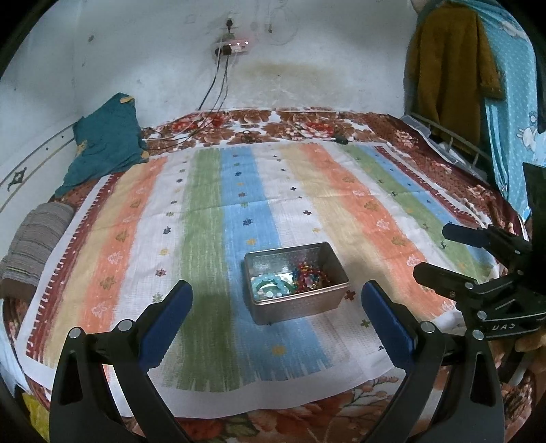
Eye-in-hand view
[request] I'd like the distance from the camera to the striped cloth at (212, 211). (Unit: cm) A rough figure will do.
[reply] It's roughly 49 cm from the lens.
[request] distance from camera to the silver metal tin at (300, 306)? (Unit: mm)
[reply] I'd say 281 mm.
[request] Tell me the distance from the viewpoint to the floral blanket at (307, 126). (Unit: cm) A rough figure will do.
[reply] 96 cm.
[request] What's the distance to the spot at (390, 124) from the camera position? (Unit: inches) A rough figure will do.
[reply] Estimated at 41 in.
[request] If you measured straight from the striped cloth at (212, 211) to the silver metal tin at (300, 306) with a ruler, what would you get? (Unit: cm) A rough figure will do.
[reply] Roughly 32 cm.
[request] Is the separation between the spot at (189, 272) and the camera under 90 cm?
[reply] yes
